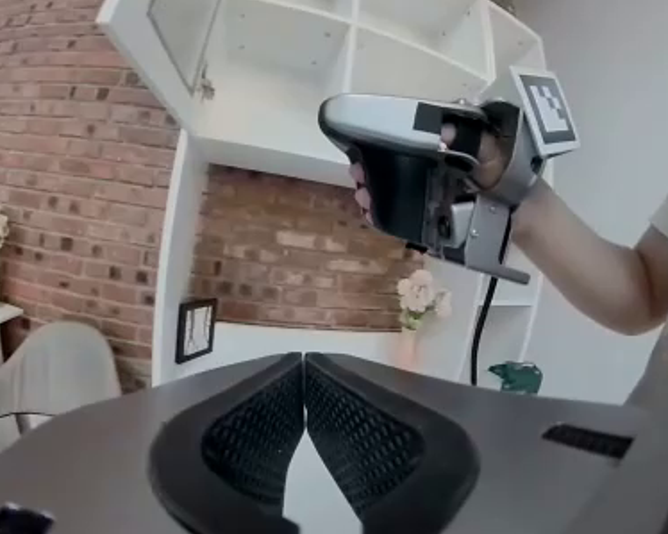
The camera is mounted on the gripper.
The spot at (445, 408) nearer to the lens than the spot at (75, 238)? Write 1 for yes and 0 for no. 1
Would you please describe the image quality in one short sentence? The image is brightly lit but a little soft, with wide-angle distortion that makes straight edges look curved.
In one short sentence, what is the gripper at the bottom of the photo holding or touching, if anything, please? The gripper isn't holding any object.
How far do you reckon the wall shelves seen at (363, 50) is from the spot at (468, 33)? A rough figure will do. 16 inches
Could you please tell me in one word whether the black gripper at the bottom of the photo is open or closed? Closed
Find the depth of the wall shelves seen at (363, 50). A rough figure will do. 21 inches
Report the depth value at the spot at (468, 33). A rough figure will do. 24 inches
